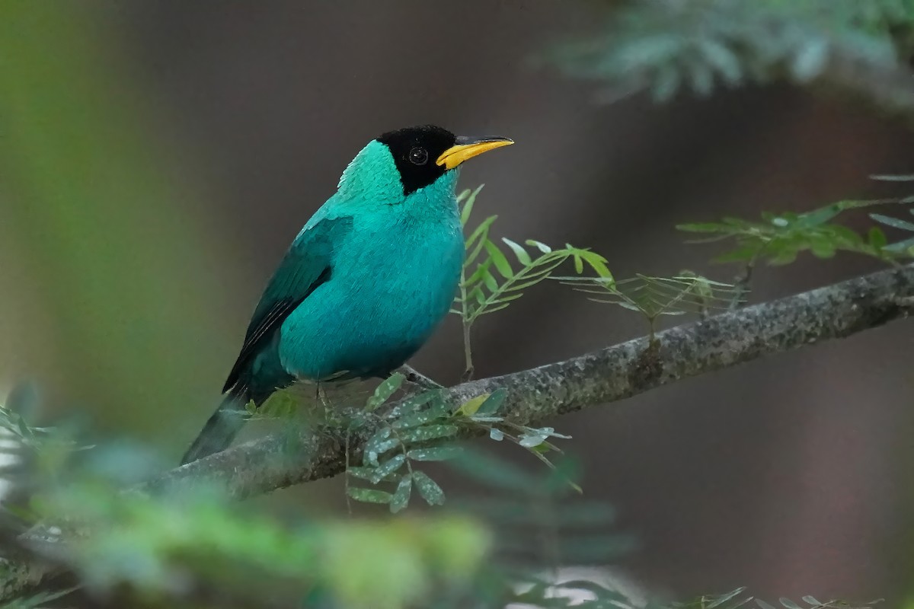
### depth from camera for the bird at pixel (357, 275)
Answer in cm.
38.8 cm

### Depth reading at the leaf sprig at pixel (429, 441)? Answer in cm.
33.5 cm

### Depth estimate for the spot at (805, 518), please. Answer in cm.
51.8 cm

